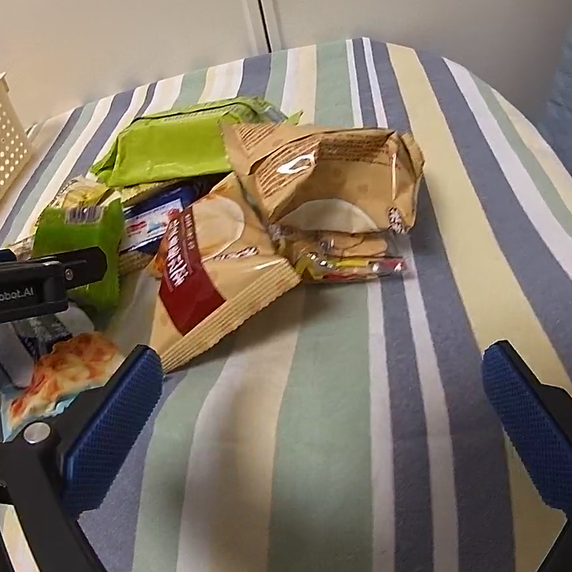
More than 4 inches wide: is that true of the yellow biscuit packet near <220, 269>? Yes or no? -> no
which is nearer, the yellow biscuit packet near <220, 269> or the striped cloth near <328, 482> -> the striped cloth
